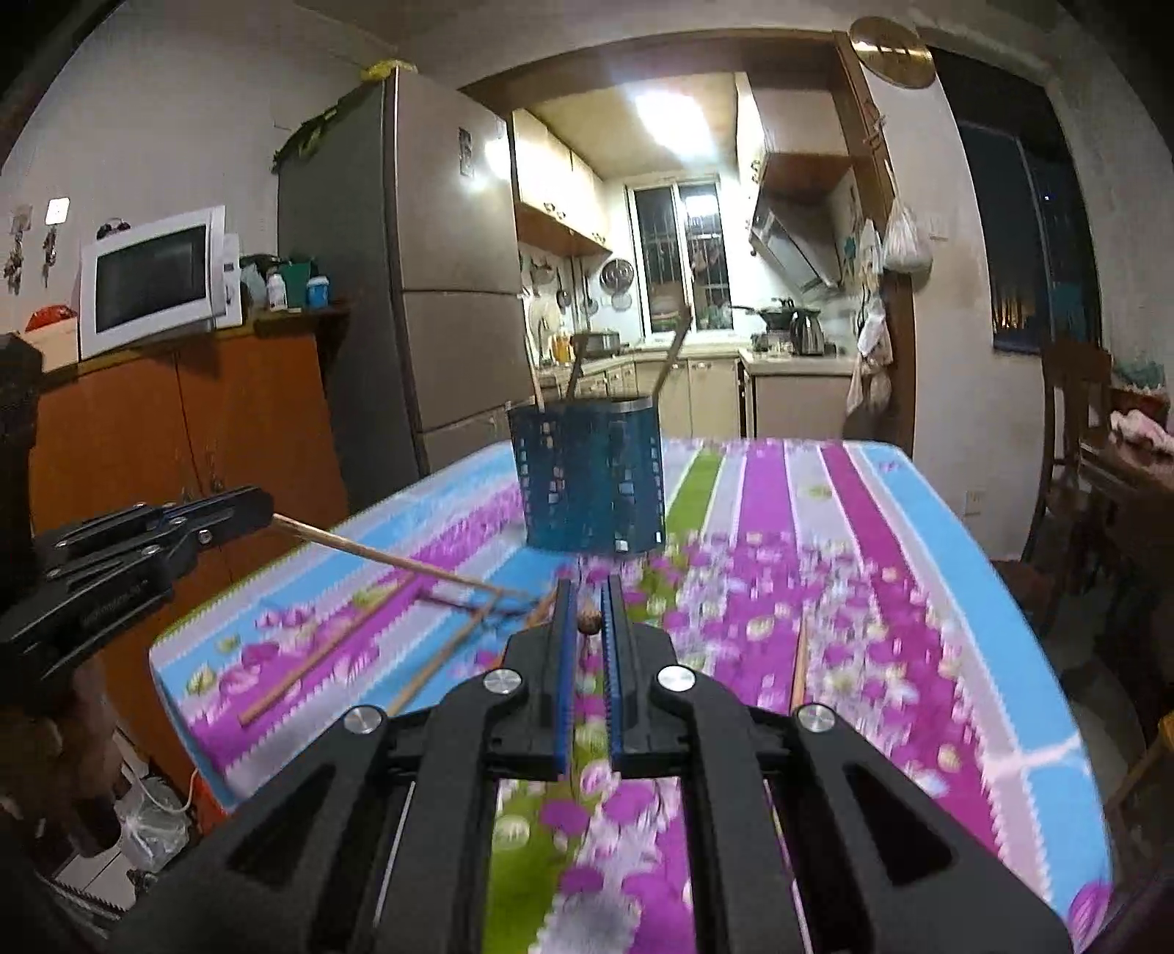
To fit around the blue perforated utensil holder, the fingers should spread fourteen centimetres.
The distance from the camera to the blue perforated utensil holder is thirty-nine centimetres.
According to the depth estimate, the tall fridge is eighty-six centimetres from the camera.
